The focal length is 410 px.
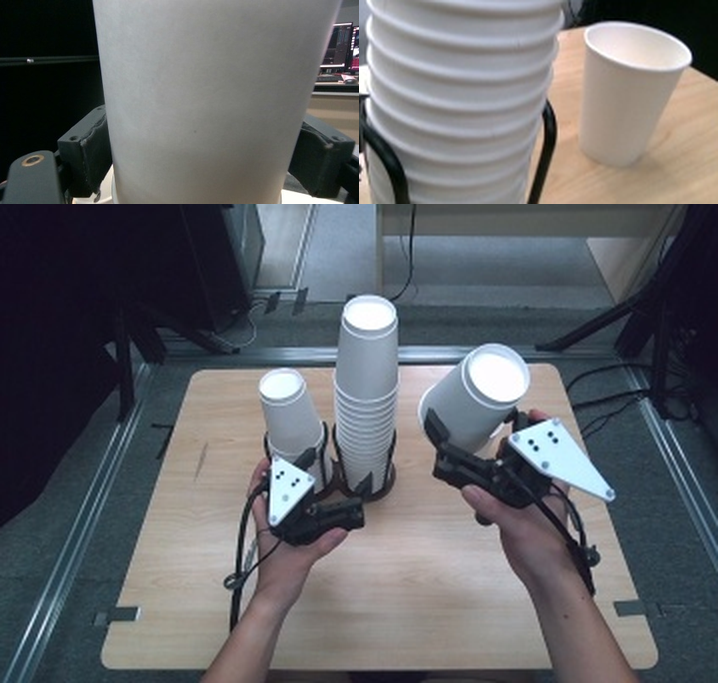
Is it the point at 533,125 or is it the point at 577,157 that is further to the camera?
the point at 577,157

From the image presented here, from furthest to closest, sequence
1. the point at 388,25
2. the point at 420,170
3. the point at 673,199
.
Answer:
the point at 673,199, the point at 420,170, the point at 388,25

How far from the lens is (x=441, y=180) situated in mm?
181

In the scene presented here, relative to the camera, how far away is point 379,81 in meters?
0.168

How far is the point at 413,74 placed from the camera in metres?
0.157

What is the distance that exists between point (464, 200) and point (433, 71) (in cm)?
7.0

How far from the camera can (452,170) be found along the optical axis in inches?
7.05

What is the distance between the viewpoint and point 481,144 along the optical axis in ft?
0.574

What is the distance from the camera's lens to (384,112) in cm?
17.0

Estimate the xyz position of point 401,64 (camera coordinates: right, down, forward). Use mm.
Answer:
(-53, -14, 155)

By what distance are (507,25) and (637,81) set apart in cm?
19.6

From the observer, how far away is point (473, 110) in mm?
161

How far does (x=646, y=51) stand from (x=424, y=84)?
27.0cm

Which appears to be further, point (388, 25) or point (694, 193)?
point (694, 193)

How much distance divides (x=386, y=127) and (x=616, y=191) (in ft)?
0.762

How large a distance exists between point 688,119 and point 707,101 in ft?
0.191

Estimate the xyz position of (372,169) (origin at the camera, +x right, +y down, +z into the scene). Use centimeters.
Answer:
(-8.2, 3.3, 19.8)

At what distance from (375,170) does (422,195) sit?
3.0cm

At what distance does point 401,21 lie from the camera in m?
0.148

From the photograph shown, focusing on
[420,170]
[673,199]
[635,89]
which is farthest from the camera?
[673,199]

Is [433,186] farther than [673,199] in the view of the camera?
No

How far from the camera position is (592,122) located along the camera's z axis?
1.207 ft

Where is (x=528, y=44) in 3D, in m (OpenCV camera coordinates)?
(-0.004, -0.022, 0.156)
